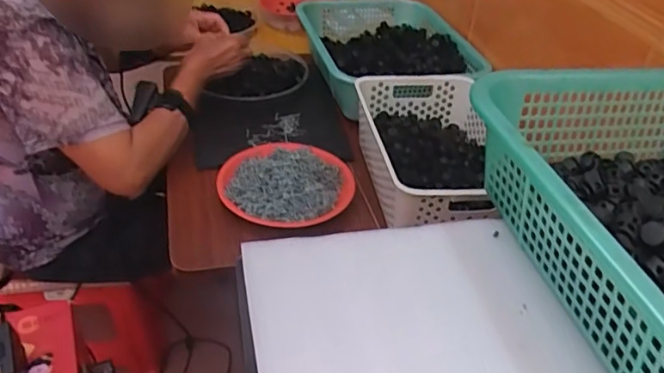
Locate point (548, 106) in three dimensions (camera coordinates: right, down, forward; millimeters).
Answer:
(197, -73, 522)

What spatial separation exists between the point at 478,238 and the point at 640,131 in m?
0.226

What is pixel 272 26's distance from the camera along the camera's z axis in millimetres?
1446

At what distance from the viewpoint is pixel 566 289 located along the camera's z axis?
0.398 metres

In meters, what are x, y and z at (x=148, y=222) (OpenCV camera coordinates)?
(-0.305, 0.059, 0.952)

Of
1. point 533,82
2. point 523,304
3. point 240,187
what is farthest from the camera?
point 240,187

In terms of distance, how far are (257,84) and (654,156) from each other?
65.8 centimetres

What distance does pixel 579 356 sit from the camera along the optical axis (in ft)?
1.237

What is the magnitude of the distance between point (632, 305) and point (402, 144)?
54.0cm

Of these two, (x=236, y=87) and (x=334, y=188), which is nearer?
(x=334, y=188)

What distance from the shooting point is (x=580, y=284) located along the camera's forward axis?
0.375 metres

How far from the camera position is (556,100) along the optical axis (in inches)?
20.49

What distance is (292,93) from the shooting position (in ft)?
3.388

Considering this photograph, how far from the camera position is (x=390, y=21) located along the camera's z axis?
1314 mm

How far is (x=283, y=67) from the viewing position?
1095 mm

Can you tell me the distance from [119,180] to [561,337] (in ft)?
2.086

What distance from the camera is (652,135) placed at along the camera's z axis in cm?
56.3

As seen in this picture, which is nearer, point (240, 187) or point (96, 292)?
point (240, 187)

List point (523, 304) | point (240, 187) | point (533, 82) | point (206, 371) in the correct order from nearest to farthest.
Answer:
point (523, 304) < point (533, 82) < point (240, 187) < point (206, 371)

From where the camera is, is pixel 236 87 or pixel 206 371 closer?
pixel 236 87

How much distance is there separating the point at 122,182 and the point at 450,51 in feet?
2.279

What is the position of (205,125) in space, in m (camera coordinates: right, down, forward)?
(-0.218, -0.104, 0.985)

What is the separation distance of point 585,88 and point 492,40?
0.836m
